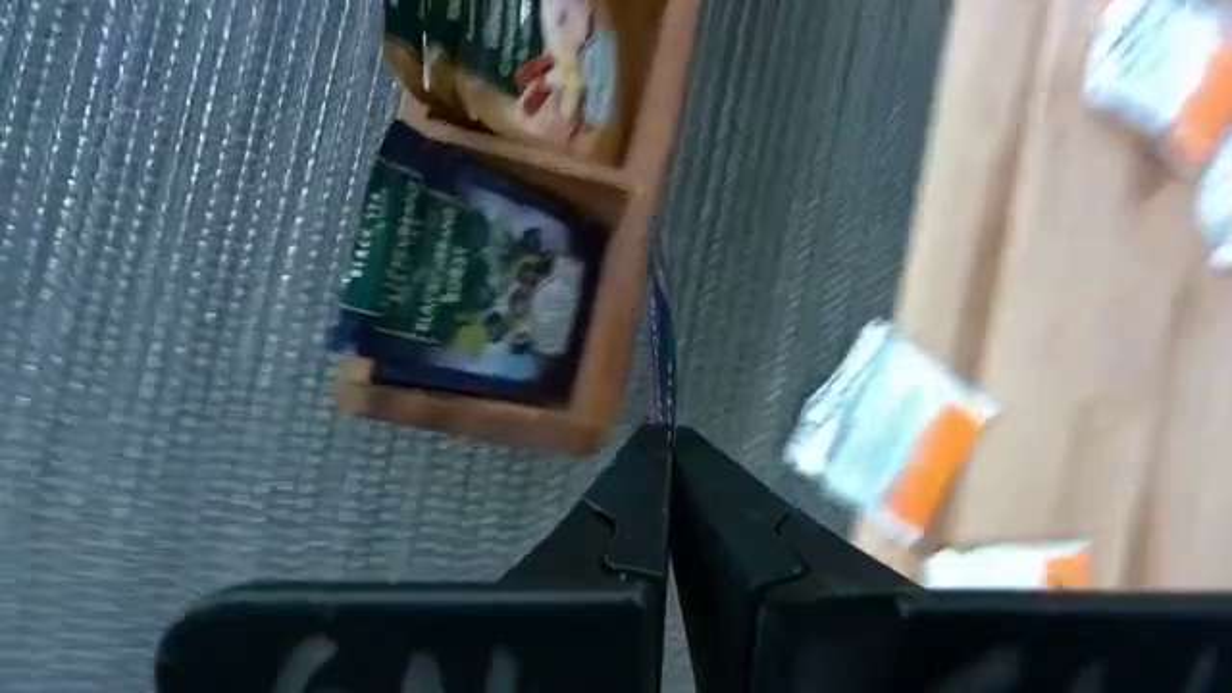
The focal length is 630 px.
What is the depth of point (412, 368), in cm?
17.1
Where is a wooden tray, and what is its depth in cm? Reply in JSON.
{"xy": [613, 191], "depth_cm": 19.2}
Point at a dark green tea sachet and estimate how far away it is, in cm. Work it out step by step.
Location: (468, 289)
Edge pixels: (355, 244), (591, 301)
Span in the image = √((591 - 355)² + (301 - 244)²) = 243 px
True span ≈ 7.2 cm
Distance = focal length × true span / span in the image = 630 × 7.2 / 243 = 18.7 cm
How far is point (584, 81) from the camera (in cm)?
20.4
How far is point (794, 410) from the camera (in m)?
0.249
